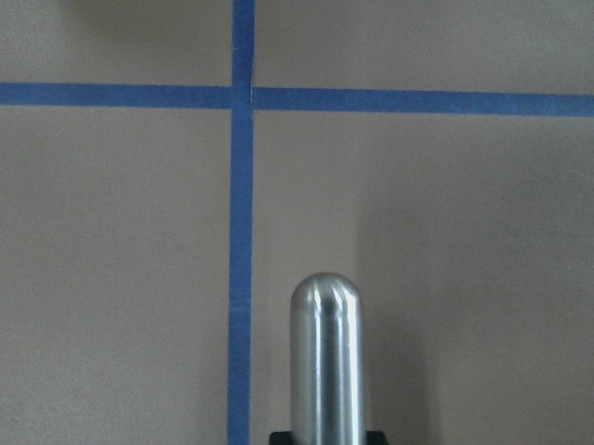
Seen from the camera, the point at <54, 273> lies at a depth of 18.9cm.
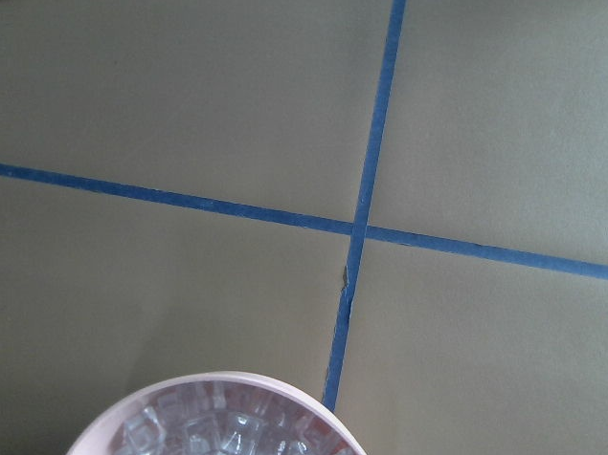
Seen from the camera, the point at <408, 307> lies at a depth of 33.4cm.
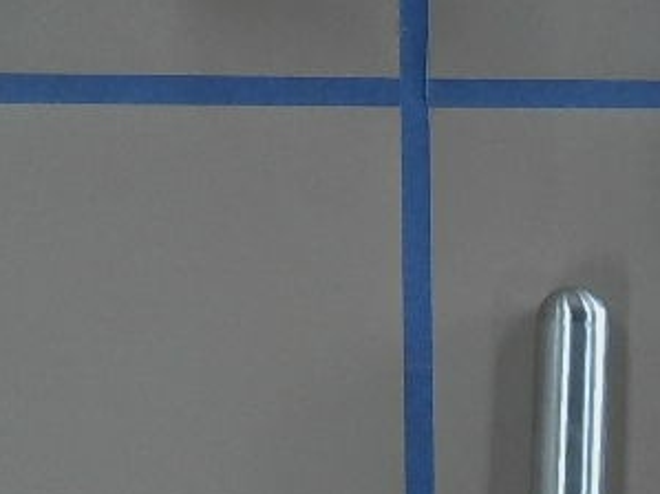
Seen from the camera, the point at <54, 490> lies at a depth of 33.8cm.
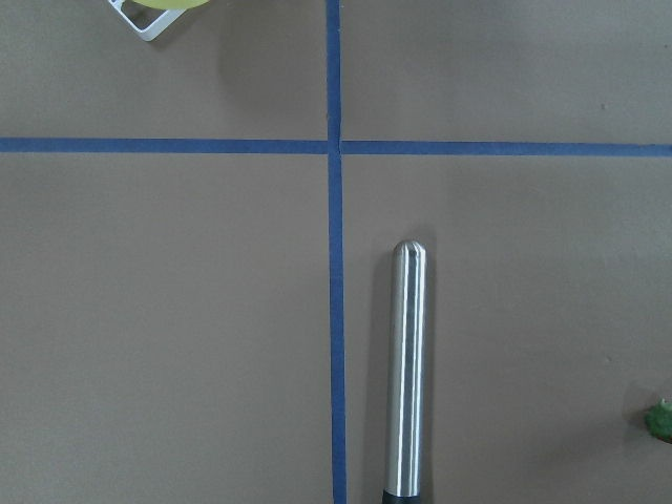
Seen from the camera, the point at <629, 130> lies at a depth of 36.9cm.
